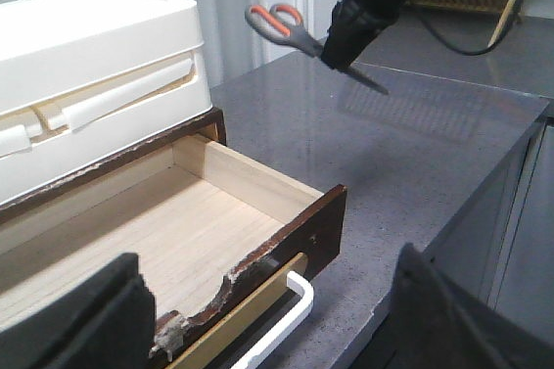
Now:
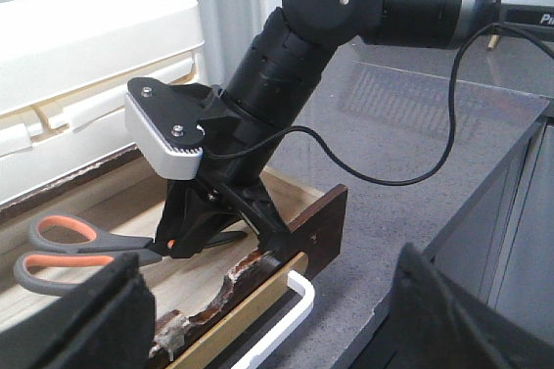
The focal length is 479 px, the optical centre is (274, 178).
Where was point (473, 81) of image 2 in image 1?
[472, 81]
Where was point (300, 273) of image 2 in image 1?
[300, 273]
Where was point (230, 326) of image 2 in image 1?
[229, 326]
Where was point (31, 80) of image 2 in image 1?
[31, 81]
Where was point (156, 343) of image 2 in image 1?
[155, 343]
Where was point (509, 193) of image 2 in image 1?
[509, 193]
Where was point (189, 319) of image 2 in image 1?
[188, 320]
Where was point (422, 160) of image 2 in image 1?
[421, 160]
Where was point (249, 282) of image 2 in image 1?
[248, 282]
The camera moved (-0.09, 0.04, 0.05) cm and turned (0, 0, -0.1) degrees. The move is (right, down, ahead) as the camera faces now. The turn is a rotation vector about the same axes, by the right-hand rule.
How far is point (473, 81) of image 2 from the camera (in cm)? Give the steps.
Match in image 1: (472, 81)
Lens distortion: small
Corrected for the turn = (472, 81) rotated by (0, 0, 0.1) degrees = (472, 81)
Disparity in x = 472 − 473 = -1 px, too small to triangulate
Depth by eye ≈ 102.9 cm
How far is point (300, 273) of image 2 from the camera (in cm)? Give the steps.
Match in image 1: (300, 273)
Lens distortion: small
Corrected for the turn = (300, 273) rotated by (0, 0, 0.1) degrees = (300, 273)
Disparity in x = 300 − 300 = 0 px, too small to triangulate
Depth by eye ≈ 38.7 cm
